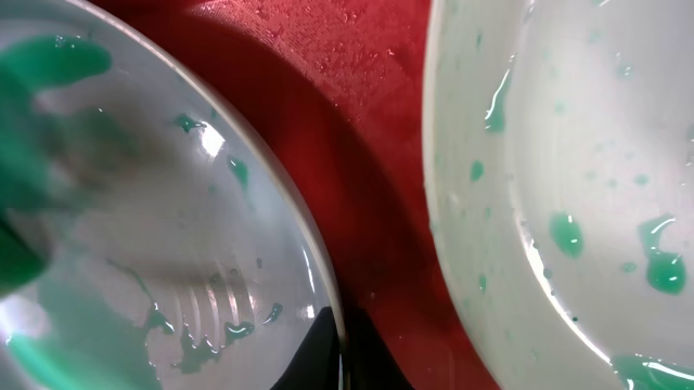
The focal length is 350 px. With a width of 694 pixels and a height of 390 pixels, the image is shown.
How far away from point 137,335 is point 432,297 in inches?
3.77

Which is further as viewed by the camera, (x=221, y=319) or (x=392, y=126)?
(x=221, y=319)

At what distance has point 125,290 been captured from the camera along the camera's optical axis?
11.1 cm

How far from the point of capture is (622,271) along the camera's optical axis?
72 mm

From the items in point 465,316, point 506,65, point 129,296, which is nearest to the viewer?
point 506,65

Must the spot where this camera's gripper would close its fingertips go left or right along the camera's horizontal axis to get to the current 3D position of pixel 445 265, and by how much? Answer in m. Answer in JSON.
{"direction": "right", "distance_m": 0.025}

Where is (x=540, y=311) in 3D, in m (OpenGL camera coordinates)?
(0.045, -0.027, -0.080)

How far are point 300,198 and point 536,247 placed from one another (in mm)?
55

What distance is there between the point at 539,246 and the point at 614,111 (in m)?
0.03

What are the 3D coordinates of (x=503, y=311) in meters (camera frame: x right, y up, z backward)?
(0.038, -0.028, -0.083)

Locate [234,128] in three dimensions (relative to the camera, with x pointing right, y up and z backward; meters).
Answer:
(-0.027, 0.016, -0.086)

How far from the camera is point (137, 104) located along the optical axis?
0.09 meters

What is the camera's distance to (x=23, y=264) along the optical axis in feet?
0.39

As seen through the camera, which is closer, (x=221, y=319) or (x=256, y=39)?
(x=256, y=39)

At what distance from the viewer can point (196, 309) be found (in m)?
0.11

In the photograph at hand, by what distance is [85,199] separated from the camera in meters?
0.10

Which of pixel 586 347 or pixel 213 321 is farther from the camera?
pixel 213 321

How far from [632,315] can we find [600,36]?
2.29 inches

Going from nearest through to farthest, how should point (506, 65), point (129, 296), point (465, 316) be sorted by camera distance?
1. point (506, 65)
2. point (465, 316)
3. point (129, 296)

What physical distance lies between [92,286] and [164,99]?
7.1cm

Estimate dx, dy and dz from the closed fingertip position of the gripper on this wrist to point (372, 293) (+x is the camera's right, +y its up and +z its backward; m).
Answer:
(0.008, 0.008, 0.000)

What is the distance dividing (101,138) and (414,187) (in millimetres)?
86

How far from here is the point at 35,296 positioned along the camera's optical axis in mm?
122

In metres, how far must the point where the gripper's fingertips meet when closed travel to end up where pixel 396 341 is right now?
0.02

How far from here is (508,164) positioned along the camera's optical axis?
0.235ft

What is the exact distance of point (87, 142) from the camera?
0.10m

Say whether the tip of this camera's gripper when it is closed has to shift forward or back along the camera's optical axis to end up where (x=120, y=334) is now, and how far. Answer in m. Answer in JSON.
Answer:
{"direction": "forward", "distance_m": 0.021}
